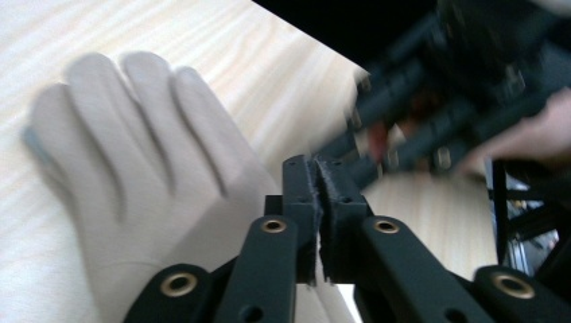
is there a beige glove here
Reply YES or NO. Answer: YES
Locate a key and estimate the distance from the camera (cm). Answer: not in the image
Between the spot at 341,140 and the spot at 318,179, what's closest to the camera? Answer: spot at 318,179
Kindly provide the distance between the spot at 539,101 and the spot at 356,194. (in cm) Round it. Number only. Answer: 11
